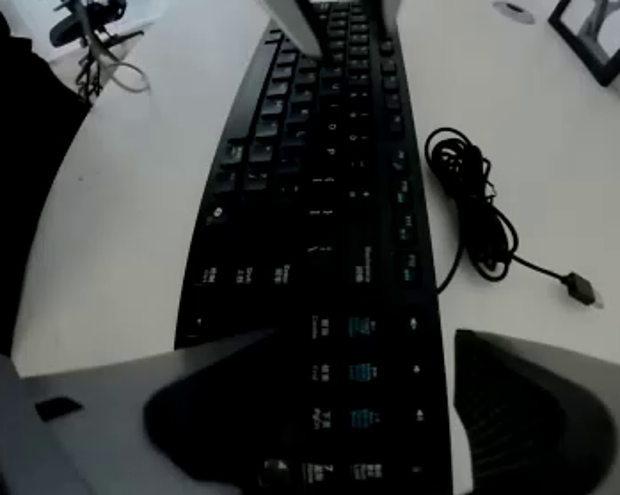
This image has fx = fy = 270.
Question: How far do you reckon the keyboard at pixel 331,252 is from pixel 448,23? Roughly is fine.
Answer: 302 millimetres

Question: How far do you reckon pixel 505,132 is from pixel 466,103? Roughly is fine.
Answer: 39 millimetres

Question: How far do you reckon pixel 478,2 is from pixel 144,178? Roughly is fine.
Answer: 449 millimetres

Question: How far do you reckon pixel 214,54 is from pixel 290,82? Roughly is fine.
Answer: 151 millimetres

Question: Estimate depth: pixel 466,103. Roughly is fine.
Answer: 167 millimetres

